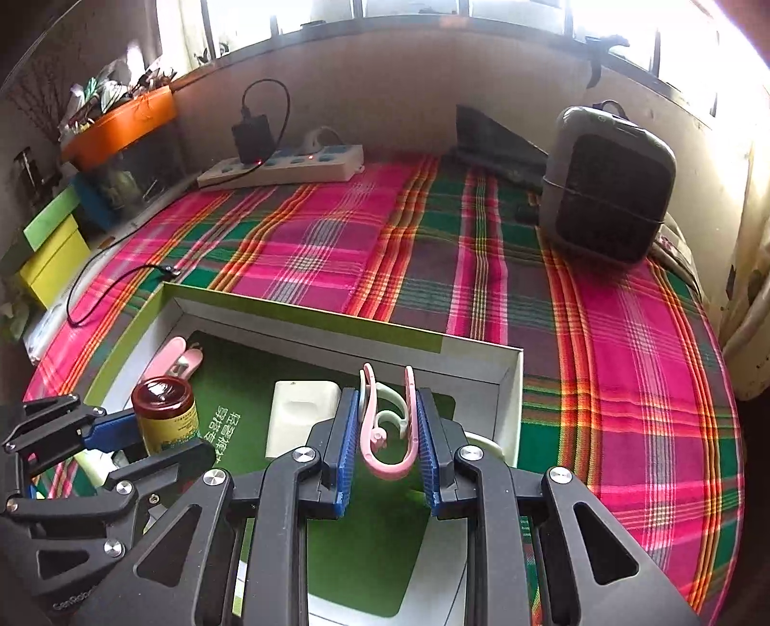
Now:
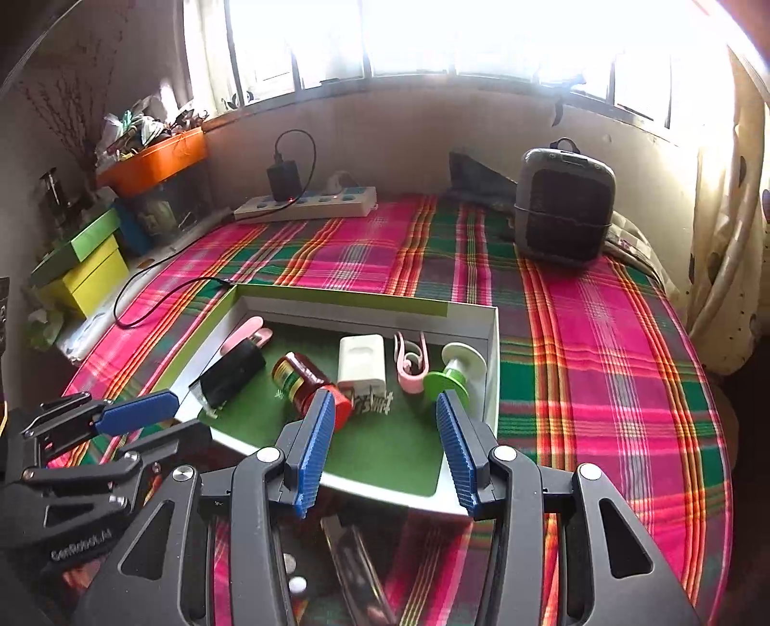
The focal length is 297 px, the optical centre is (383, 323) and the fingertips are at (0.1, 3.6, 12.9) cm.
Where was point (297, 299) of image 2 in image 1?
[239, 310]
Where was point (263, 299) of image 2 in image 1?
[199, 304]
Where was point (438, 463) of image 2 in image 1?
[407, 572]
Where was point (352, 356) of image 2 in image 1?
[288, 415]
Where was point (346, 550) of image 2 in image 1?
out of view
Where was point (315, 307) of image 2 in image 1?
[261, 322]
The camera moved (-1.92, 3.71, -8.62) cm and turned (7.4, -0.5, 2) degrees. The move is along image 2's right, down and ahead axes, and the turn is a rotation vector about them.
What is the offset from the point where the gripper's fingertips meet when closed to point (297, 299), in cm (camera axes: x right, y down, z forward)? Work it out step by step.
Same point in image 1: (239, 310)
Lens distortion: too large to triangulate
Depth ~ 25.8 cm
Right of the camera ~ -7.7 cm
Down from the camera ~ -2.1 cm
Offset = (right, down, depth) - fingertips = (-7.7, -2.1, 25.8) - (0.1, 3.6, 12.9) = (-7.8, -5.7, 12.9) cm
Between the fingers? no
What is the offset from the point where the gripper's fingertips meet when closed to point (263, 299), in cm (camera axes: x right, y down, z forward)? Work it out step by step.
Same point in image 1: (199, 304)
Lens distortion: too large to triangulate
Depth ~ 27.1 cm
Right of the camera ~ -11.6 cm
Down from the camera ~ -2.3 cm
Offset = (right, down, depth) - fingertips = (-11.6, -2.3, 27.1) - (0.1, 3.6, 12.9) = (-11.7, -5.9, 14.2) cm
Between the fingers? no
